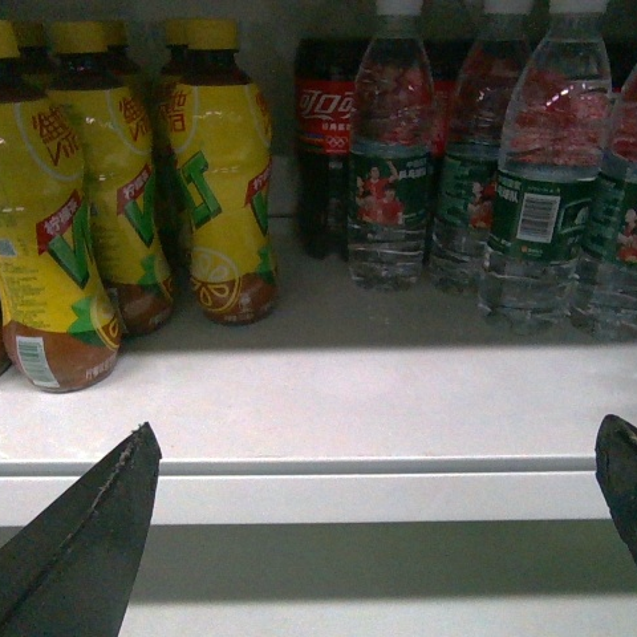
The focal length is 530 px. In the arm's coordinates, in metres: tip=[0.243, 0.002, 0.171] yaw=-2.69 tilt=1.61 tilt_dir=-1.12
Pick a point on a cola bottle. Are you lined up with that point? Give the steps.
Cola bottle: pixel (321, 133)
Spot straight below the gripper: below the picture
Error right in the picture ≈ -0.010 m
Error up in the picture ≈ 0.399 m
Picture right, in the arm's axes = (cos(yaw), sin(yaw)) = (cos(-2.69), sin(-2.69)) = (-0.900, -0.436)
Picture up, in the arm's axes = (-sin(yaw), cos(yaw)) = (0.436, -0.900)
Move = error right × picture right + error up × picture up = -0.010 × (-0.900, -0.436) + 0.399 × (0.436, -0.900) = (0.183, -0.355) m
Goal = tip + move = (0.243, 0.002) + (0.183, -0.355) = (0.426, -0.353) m
Length of the move = √(0.183² + (-0.355)²) = 0.399 m
Lined up (within 0.02 m)? 0.399 ≥ 0.02, so no
